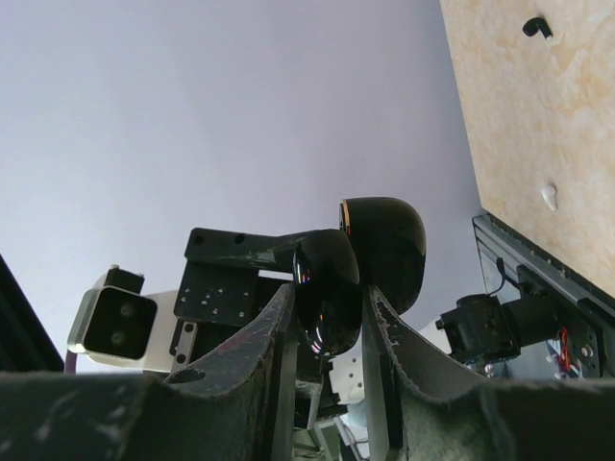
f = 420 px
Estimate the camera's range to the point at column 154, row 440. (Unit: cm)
4.0 cm.
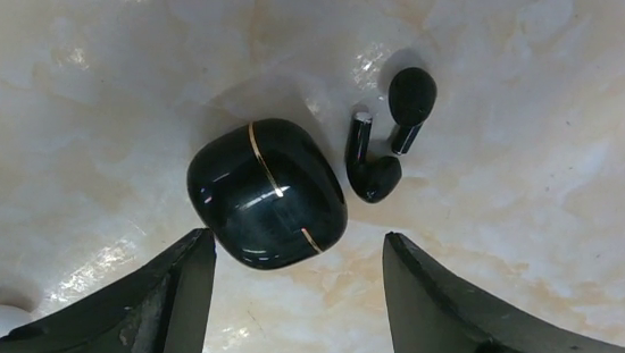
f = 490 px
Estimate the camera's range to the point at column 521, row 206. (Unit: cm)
19.6 cm.
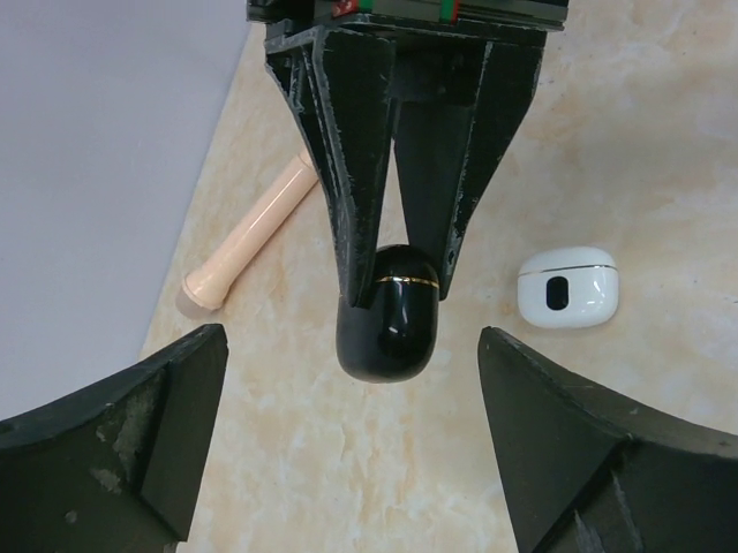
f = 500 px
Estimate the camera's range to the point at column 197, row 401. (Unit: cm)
12.0 cm.
